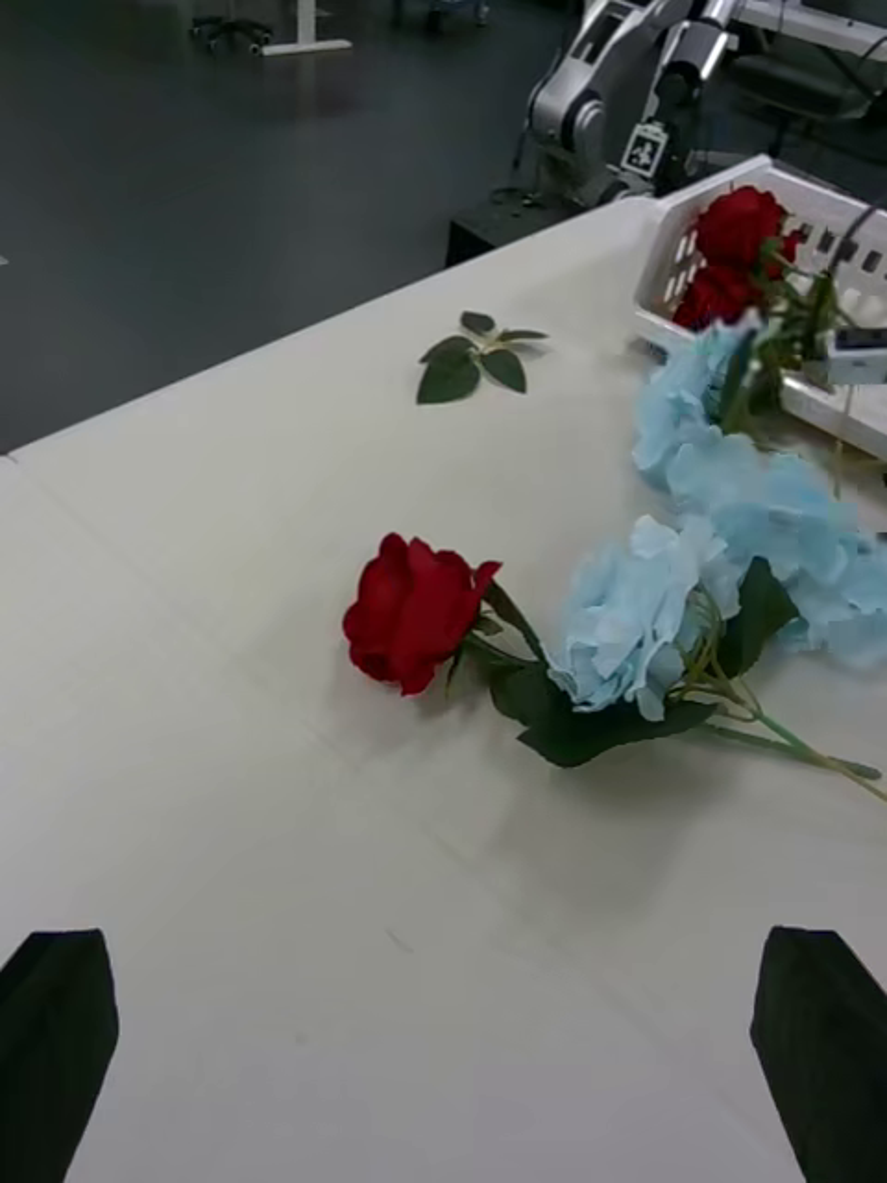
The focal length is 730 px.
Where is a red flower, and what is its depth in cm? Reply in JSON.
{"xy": [414, 610], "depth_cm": 36.8}
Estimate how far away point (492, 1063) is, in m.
0.294
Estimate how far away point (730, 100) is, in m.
3.131
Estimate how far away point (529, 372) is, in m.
0.641
